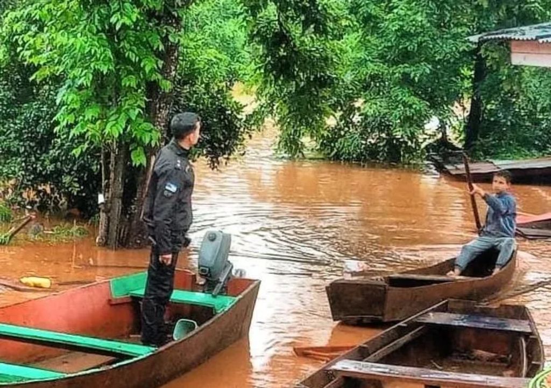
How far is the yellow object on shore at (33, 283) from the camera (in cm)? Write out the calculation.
Endpoints: (19, 280), (51, 283)
True size ≈ 36.1 cm
Size in pixels = √((51 − 19)² + (283 − 280)²) = 32 px
Focal length ≈ 910 px
Depth = focal length × true size ÷ size in pixels = 910 × 36.1 ÷ 32 = 1026.6 cm
